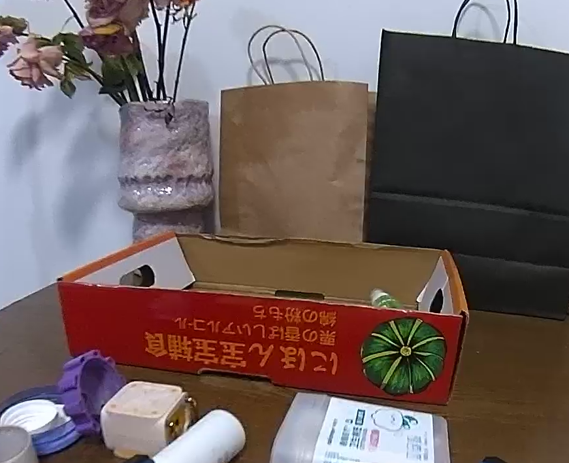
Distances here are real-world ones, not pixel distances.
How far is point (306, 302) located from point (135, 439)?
0.146 meters

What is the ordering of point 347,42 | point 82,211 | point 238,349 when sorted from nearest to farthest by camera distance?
1. point 238,349
2. point 347,42
3. point 82,211

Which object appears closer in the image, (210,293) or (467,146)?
(210,293)

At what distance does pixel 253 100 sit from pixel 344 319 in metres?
0.418

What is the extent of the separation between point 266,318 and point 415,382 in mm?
117

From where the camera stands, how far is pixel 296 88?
63.0 centimetres

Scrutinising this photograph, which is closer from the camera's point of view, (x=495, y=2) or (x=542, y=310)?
(x=542, y=310)

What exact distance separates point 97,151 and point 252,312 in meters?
0.566

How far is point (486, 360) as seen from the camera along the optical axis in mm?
401

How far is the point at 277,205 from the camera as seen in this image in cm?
64.3

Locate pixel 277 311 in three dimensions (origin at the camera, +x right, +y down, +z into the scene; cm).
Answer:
(-0.5, 5.6, 33.8)

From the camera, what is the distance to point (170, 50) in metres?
0.718

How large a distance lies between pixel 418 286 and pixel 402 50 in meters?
0.282

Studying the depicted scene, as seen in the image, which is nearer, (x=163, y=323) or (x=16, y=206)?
(x=163, y=323)

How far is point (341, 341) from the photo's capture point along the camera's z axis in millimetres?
332

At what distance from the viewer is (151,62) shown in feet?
2.350

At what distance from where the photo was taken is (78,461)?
0.822 ft

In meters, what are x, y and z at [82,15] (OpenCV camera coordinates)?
(-0.348, -0.395, 0.741)

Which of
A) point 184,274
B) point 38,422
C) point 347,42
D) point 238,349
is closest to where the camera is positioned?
point 38,422

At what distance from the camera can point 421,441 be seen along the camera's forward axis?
0.211 metres

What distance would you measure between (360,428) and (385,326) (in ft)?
0.357

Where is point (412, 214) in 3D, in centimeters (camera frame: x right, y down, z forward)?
(14.8, -2.3, 55.7)

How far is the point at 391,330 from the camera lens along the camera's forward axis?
1.050ft
